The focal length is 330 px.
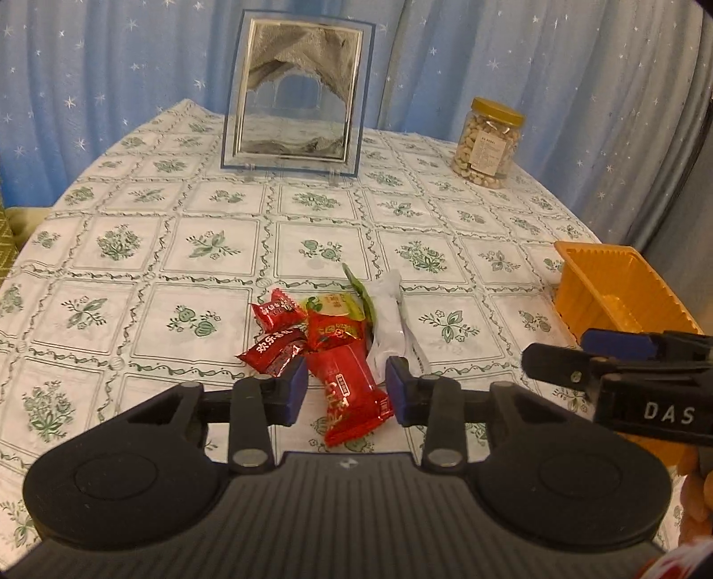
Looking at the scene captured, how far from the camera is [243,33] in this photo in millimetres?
314

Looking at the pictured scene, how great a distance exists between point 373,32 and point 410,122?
393 millimetres

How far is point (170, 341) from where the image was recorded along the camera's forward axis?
0.675 feet

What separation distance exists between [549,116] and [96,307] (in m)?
1.068

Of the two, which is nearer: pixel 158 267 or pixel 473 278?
pixel 158 267

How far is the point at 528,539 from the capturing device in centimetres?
3.5

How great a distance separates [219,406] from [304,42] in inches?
16.38

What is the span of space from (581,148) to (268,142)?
2.896ft

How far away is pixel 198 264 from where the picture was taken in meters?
0.265

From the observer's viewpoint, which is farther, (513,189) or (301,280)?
(513,189)

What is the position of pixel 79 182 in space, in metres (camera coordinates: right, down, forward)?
(-0.359, -0.133, 0.324)

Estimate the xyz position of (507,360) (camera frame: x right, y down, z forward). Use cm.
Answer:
(13.1, 6.5, 24.7)

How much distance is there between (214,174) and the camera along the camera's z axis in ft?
1.242

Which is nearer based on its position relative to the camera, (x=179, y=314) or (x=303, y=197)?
(x=179, y=314)

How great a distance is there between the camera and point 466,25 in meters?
0.562

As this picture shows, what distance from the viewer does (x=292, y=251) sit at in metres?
0.298

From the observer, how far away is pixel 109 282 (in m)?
0.229
